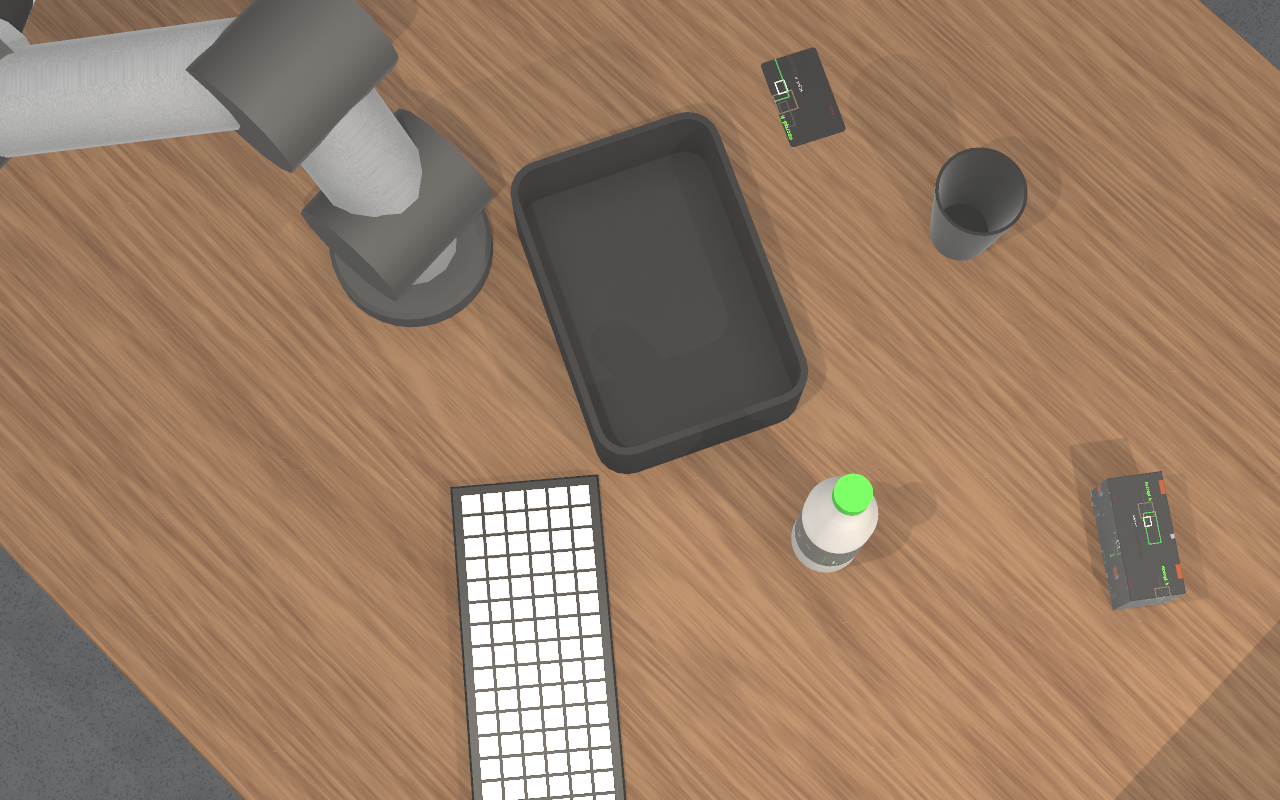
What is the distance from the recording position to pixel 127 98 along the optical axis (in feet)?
5.117

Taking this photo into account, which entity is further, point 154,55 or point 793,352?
point 793,352

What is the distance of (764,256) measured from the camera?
1765mm

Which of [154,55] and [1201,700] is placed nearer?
[154,55]

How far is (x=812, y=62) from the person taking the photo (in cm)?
189.6

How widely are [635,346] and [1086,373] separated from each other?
1.323 ft

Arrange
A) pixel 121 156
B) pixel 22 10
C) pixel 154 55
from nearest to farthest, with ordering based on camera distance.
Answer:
pixel 154 55 < pixel 22 10 < pixel 121 156

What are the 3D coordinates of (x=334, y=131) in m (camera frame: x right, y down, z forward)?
(-0.234, -0.206, 1.577)

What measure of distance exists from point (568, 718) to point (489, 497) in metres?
0.203

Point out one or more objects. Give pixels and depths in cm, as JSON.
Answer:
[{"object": "keyboard", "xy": [537, 641], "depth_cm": 176.6}, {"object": "bottle", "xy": [835, 523], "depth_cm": 162.8}]

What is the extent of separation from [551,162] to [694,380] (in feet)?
0.758

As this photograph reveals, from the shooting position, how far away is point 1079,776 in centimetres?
175.8

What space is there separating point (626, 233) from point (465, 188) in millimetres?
211

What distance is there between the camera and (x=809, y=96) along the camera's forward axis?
6.198 feet

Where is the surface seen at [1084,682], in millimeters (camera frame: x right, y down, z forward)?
(384, 244, 1775)

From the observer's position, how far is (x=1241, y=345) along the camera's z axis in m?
1.841

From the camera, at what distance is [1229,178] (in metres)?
1.875

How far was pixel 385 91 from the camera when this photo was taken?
188.9 centimetres
